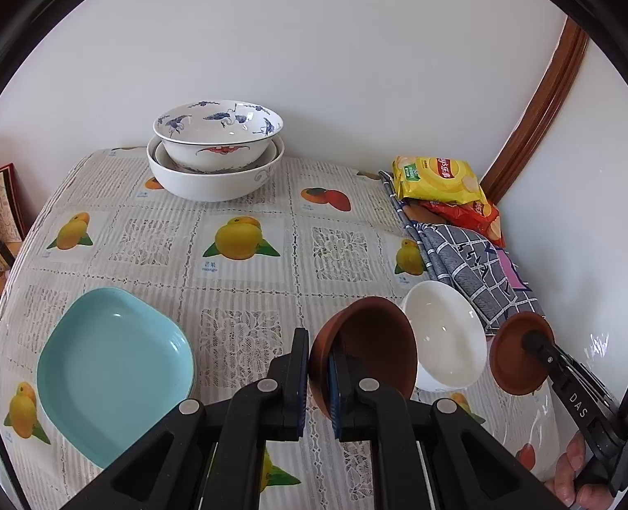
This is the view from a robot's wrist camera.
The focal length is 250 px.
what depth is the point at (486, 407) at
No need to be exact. About 23 centimeters.
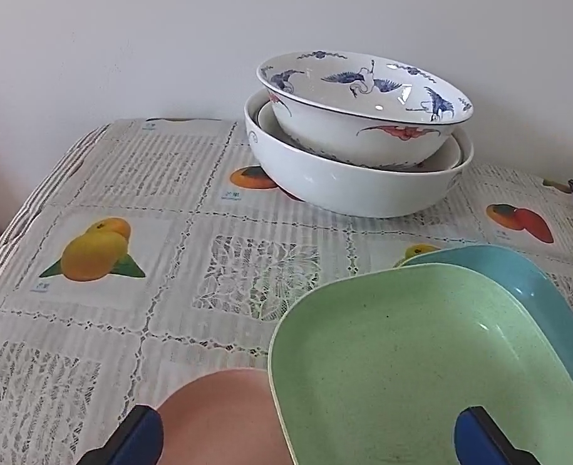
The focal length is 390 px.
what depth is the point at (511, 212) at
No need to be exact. About 36 centimeters.
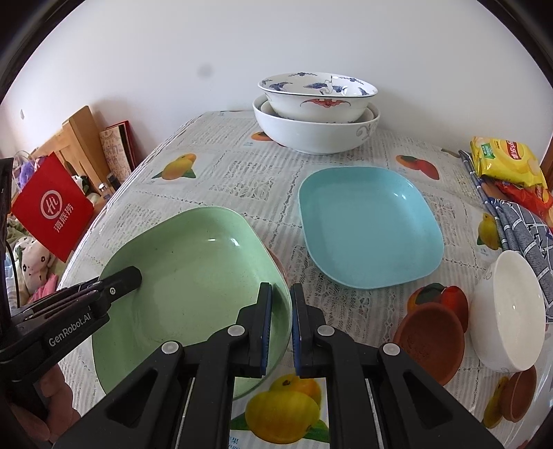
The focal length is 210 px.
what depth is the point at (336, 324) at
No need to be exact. About 16 centimeters.
